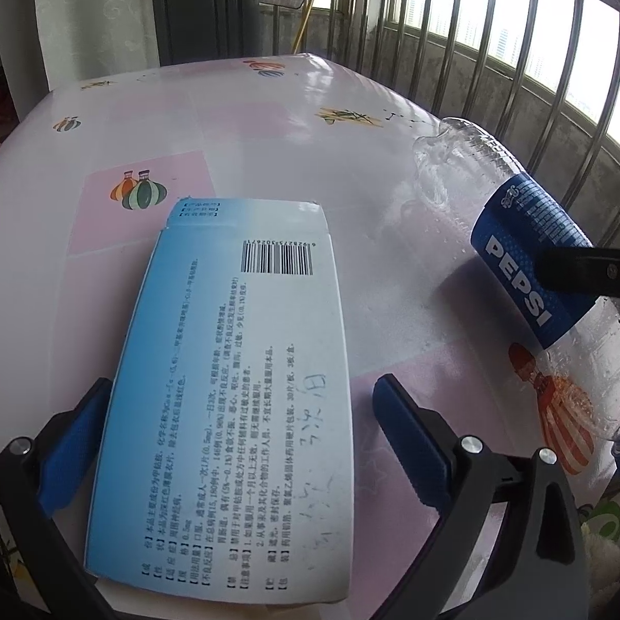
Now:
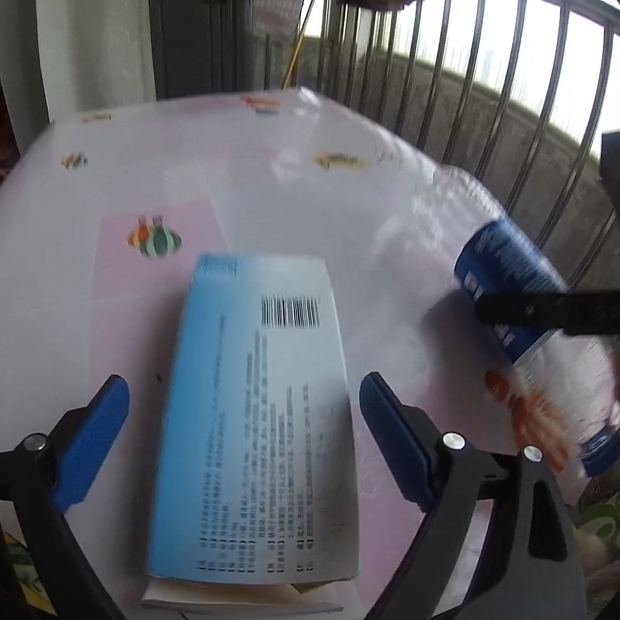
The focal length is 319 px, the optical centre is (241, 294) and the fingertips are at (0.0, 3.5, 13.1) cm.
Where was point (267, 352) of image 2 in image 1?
[244, 304]
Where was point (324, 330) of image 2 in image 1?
[318, 280]
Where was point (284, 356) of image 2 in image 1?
[266, 310]
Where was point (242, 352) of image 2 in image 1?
[214, 303]
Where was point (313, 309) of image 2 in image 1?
[306, 257]
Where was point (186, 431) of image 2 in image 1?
[135, 398]
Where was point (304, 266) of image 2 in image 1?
[298, 209]
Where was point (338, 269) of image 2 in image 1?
[341, 227]
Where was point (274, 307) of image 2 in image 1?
[258, 253]
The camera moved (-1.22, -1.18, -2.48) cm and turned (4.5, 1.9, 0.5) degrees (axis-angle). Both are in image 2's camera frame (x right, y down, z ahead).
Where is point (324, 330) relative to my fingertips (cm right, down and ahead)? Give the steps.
Same point in image 1: (318, 280)
Lens distortion: small
Without the rotation = (318, 280) rotated by (-4.5, -1.9, -0.5) degrees = (307, 304)
Shift in y = 304 - 330 = -26 px
Pixels from centre = 304 - 294 = 10 px
Depth = (focal length * move down - pixels from centre * move ahead) / shift = (319 * (-1.18) - 10 * (-2.48)) / (-26) = (-376.42 - (-24.8)) / (-26) = -351.62 / (-26) = 13.5 cm
Right of the camera = (x - centre x) * depth / focal length = (324 - 241) * 13.5 / 319 = 3.5 cm
Down from the camera = (y - centre y) * depth / focal length = (330 - 294) * 13.5 / 319 = 1.5 cm
Offset = (right, down, depth) - fingertips = (3.5, 1.5, 13.5) - (0.0, 3.5, 13.1) = (3.5, -2.0, 0.4) cm
Between the fingers? maybe
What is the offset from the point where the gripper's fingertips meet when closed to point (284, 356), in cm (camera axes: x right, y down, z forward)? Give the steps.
Same point in image 1: (266, 310)
Lens distortion: small
Without the rotation = (266, 310) rotated by (-4.5, -1.9, -0.5) degrees = (256, 335)
Shift in x = 256 - 284 = -28 px
Pixels from centre = 256 - 241 = 15 px
Depth = (focal length * move right - pixels from centre * move ahead) / shift = (319 * (-1.22) - 15 * (-2.48)) / (-28) = (-389.18 - (-37.2)) / (-28) = -351.98 / (-28) = 12.6 cm
Right of the camera = (x - centre x) * depth / focal length = (284 - 241) * 12.6 / 319 = 1.7 cm
Down from the camera = (y - centre y) * depth / focal length = (356 - 294) * 12.6 / 319 = 2.4 cm
Offset = (right, down, depth) - fingertips = (1.7, 2.4, 12.6) - (0.0, 3.5, 13.1) = (1.7, -1.1, -0.5) cm
Between the fingers? maybe
